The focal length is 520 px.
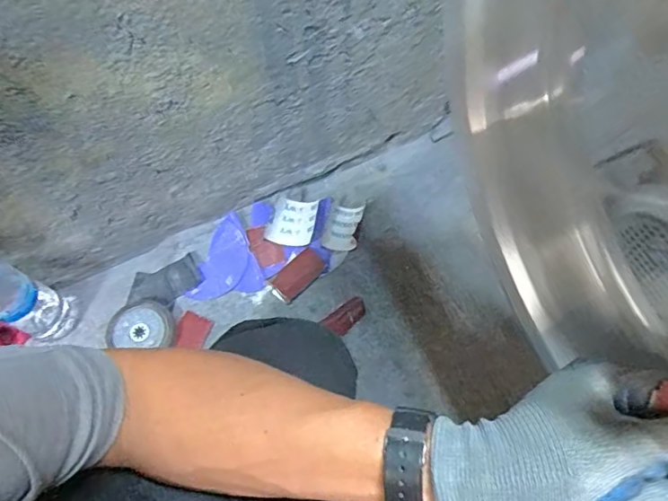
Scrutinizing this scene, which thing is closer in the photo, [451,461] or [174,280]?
[451,461]

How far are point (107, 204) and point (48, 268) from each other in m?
0.15

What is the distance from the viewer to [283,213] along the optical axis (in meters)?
0.92

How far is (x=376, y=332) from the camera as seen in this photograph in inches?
33.82

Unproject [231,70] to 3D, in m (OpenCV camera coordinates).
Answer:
(-0.131, -0.230, 0.661)

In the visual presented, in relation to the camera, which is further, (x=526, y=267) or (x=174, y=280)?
(x=174, y=280)

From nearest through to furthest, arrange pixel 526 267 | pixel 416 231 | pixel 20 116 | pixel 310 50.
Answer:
pixel 526 267, pixel 20 116, pixel 310 50, pixel 416 231

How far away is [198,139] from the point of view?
2.421 ft

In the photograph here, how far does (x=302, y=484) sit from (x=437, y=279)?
61.8 cm

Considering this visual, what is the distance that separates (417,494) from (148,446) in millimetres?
169

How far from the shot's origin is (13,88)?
54.5cm

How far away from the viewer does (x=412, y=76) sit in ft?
2.76

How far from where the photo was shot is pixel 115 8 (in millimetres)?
524

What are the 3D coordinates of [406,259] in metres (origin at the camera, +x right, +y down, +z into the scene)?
(0.127, 0.017, 0.905)

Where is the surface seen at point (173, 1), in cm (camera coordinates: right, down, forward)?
(-16.9, -26.3, 54.7)

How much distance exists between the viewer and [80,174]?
69.0 centimetres

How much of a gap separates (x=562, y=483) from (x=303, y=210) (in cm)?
72.8

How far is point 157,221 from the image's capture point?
2.783 feet

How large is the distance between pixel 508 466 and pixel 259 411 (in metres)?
0.15

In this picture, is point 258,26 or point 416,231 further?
point 416,231

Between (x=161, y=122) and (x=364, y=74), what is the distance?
31.1 centimetres

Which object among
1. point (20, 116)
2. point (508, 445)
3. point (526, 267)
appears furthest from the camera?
point (20, 116)

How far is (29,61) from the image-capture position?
528 millimetres
